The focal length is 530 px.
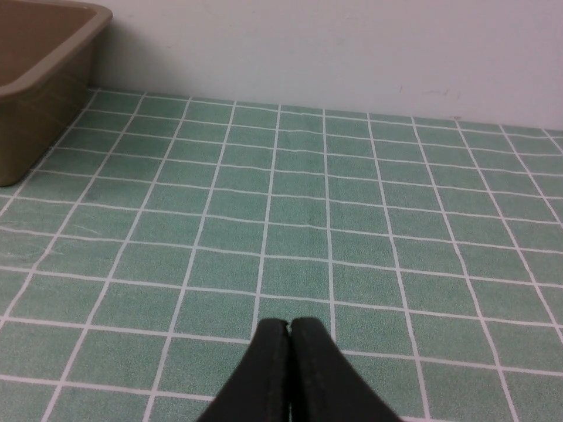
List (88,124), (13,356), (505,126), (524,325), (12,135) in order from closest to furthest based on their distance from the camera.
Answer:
1. (13,356)
2. (524,325)
3. (12,135)
4. (88,124)
5. (505,126)

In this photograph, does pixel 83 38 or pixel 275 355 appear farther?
pixel 83 38

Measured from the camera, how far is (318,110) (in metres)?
0.586

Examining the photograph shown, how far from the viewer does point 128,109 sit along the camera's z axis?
0.542 metres

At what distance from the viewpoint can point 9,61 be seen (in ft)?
1.749

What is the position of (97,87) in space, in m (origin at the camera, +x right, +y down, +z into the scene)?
(-0.201, -0.135, 0.581)

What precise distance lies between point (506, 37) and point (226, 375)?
0.446 meters

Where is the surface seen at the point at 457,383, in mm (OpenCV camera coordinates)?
(98, 96, 298)

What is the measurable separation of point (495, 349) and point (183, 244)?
21.3 cm

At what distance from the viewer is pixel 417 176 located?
48.6 cm

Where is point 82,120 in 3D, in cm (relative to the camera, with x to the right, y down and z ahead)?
(-19.2, -8.7, 51.3)

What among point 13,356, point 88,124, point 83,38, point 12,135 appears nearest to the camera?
point 13,356

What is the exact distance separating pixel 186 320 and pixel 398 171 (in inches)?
10.27

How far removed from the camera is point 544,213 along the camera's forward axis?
1.490ft

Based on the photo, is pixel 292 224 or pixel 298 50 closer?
pixel 292 224

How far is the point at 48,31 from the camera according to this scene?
1.700 ft

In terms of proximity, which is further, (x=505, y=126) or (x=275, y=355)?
(x=505, y=126)

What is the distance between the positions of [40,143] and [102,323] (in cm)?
20.0

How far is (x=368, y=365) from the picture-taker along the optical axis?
302 millimetres

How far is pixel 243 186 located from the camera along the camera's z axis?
0.445m

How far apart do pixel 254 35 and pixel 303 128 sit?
10.7 centimetres

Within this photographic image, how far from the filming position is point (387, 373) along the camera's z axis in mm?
299

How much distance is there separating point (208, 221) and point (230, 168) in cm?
8.2
